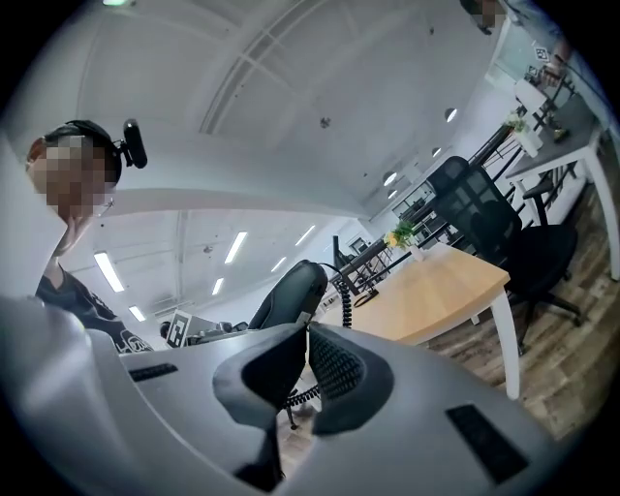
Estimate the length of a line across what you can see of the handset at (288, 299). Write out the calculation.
Actual size ~ 4.7 cm
Opposite edges: (273, 287), (302, 311)
Size in pixels = sqrt((302 - 273)**2 + (311 - 287)**2) = 38 px
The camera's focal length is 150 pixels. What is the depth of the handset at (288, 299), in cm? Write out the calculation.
Depth = focal length * actual size / size in pixels = 150 * 4.7 / 38 = 18.6 cm
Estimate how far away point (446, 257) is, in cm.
57.3
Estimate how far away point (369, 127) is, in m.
2.769
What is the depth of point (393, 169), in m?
4.719
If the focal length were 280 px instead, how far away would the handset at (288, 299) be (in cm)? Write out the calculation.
Depth = focal length * actual size / size in pixels = 280 * 4.7 / 38 = 34.6 cm
